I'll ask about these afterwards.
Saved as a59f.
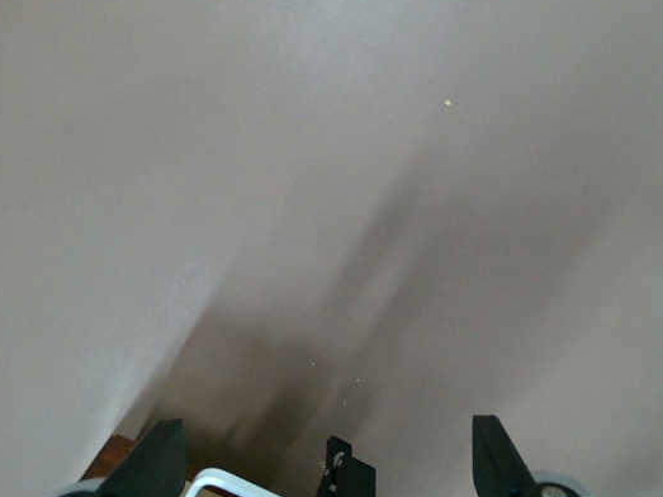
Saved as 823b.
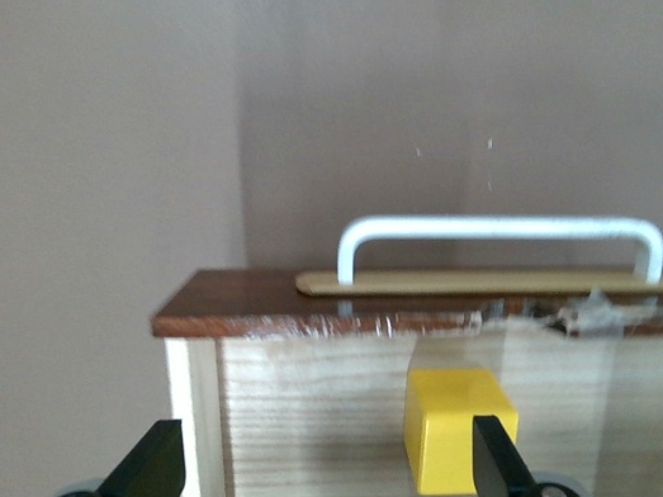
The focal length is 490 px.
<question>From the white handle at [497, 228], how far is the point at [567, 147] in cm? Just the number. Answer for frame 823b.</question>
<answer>18.0</answer>
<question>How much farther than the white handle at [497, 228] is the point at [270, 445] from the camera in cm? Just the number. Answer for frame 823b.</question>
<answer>6.5</answer>
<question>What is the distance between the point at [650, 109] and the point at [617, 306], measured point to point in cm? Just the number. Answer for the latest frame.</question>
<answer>22.5</answer>
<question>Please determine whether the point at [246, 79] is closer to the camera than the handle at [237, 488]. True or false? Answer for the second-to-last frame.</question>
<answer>false</answer>
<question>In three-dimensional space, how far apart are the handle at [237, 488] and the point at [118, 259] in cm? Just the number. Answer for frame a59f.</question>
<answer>26.2</answer>
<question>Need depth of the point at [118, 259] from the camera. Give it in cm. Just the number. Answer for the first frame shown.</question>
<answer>51.7</answer>
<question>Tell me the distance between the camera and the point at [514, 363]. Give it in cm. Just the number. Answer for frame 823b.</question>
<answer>28.3</answer>
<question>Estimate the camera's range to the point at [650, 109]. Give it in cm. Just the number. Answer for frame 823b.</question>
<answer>35.6</answer>
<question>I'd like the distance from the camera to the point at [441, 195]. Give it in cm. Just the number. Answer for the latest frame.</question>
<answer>37.3</answer>
